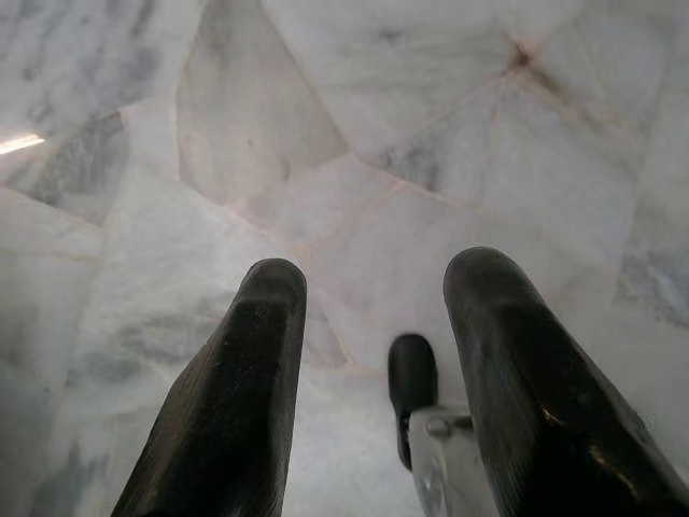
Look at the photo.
Which object lies further away from the lens, the spot at (279, 141) or the spot at (494, 302)? Answer in a sentence.
The spot at (279, 141) is the farther one.

Is the spot at (228, 40) out past 70 inches from the camera? Return a boolean.
false

So how far away from us is the spot at (360, 369) in this picture, in inches? Round it. Tell me briefly.
26 inches or so.

Tell me how far into the scene the spot at (636, 281) sits, measured from the camera. Report lengths in inches. Round it. Answer in a sentence.
The camera is 26 inches from the spot at (636, 281).

For the log: distance between the spot at (228, 40) and the spot at (652, 201), in inches? Round it. Tell me briefly.
Around 29 inches.

I'd like the distance from the camera to the spot at (652, 201). Report lengths in inches. Round it. Answer in a sentence.
It's about 27 inches away.

Depth reading at the spot at (104, 192), in inches? Round it. Tell me briefly.
Maybe 29 inches.

